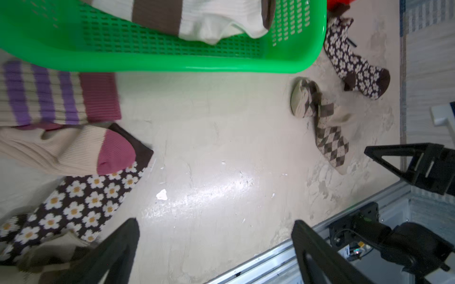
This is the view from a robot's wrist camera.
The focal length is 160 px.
1. Sideways bump of the purple-striped sock seen at column 44, row 96 with the gripper: leading edge is right or left, camera view?
left
2. If the robot pushed the cream-and-brown socks seen at column 197, row 21 sideways toward the purple-striped sock seen at column 44, row 96, would it push to the left or right, as seen by the camera?
left
3. Sweeping your eyes across this photo in one direction, from which side, right or left, should you start so that the cream-and-brown socks seen at column 197, row 21 is seen before the maroon-toed sock seen at column 74, row 149?
right
